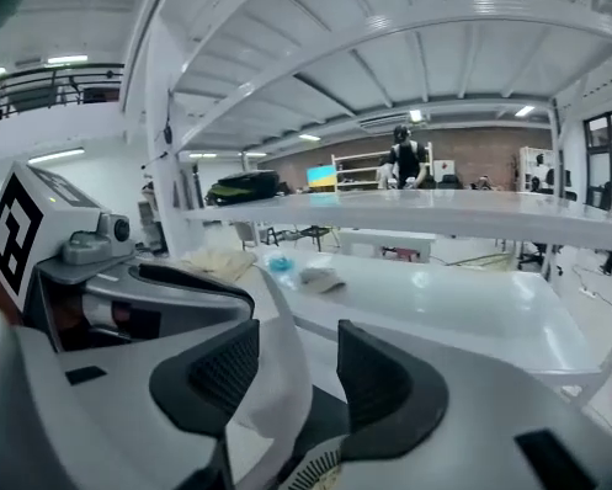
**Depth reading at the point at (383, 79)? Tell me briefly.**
Looks like 0.49m.

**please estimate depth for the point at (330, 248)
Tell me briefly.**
The point at (330, 248) sits about 3.03m away.

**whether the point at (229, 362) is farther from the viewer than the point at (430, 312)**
no

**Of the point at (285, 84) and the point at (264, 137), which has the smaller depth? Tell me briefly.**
The nearer one is the point at (285, 84).

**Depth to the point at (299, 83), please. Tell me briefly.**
About 0.47m.

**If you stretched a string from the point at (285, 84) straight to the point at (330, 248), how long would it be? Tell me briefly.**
My estimate is 2.66m.

